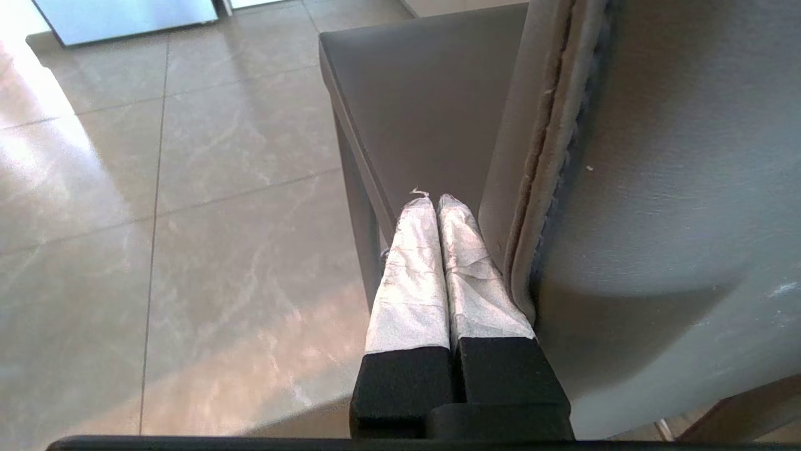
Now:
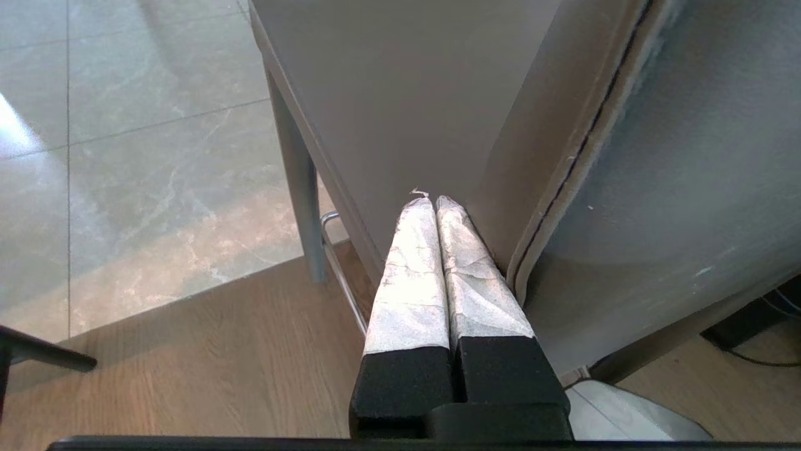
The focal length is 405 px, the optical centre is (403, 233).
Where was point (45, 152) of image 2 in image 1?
[132, 224]
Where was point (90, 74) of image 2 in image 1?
[181, 135]
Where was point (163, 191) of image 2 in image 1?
[245, 278]
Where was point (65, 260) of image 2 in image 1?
[141, 361]
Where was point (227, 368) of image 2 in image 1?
out of view
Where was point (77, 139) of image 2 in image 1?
[163, 210]
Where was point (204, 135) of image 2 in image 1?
[290, 208]
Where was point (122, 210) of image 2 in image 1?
[202, 300]
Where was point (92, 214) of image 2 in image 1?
[172, 303]
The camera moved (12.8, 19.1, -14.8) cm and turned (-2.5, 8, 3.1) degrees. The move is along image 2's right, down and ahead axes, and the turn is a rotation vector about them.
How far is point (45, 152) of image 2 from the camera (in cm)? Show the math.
Same point in image 1: (132, 224)
Lens distortion: too large to triangulate
Depth by eye ≈ 104.7 cm
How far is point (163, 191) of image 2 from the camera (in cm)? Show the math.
Same point in image 1: (245, 278)
Lens distortion: small
Corrected for the turn = (245, 278) rotated by (2.5, -8, -3.1) degrees = (179, 273)
Shift in y = 273 - 191 = 82 px
Pixels from centre = 273 - 233 = 40 px
Depth = (focal length · move down - pixels from centre · move ahead) / shift = (405 · 19.1 - 40 · (-14.8)) / 82 = (7735.5 - (-592)) / 82 = 8327.5 / 82 = 101.6 cm
